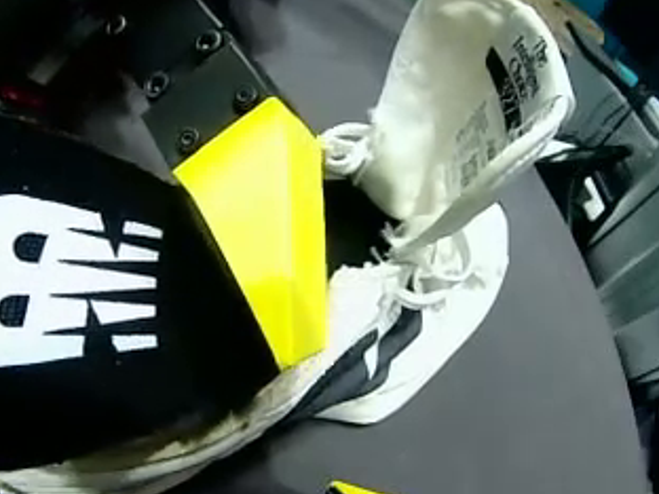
Prompt: Looking at this photo, what's the depth of the spot at pixel (503, 438)? Tell me briefly.
Response: I'd say 9.2 in.

Prompt: What's the camera's distance to the spot at pixel (520, 427)? Tell me briefly.
Response: The camera is 9.5 in from the spot at pixel (520, 427).

Prompt: If I'm looking through this camera, how far away is the spot at pixel (440, 408)? Tell me briefly.
Response: Approximately 8.9 in.

